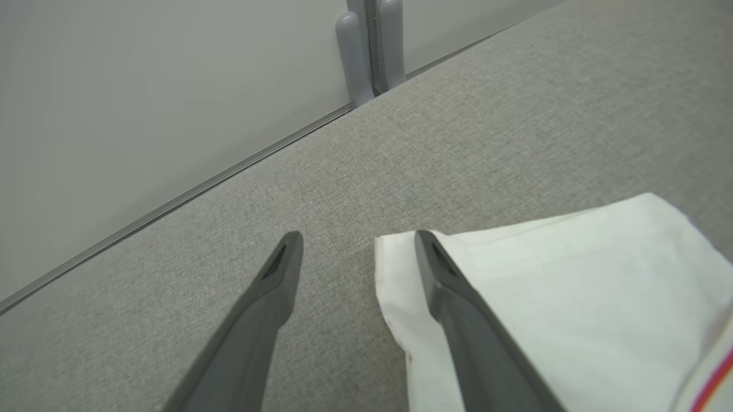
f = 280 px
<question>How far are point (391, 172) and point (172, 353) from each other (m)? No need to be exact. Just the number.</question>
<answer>0.14</answer>
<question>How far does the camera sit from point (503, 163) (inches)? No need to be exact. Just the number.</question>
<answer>6</answer>
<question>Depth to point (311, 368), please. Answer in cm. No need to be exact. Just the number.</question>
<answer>12</answer>
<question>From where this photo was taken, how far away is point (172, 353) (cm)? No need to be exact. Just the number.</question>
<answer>13</answer>
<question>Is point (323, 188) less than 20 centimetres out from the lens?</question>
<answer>Yes</answer>
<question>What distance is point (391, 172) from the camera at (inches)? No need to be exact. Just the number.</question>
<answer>6</answer>
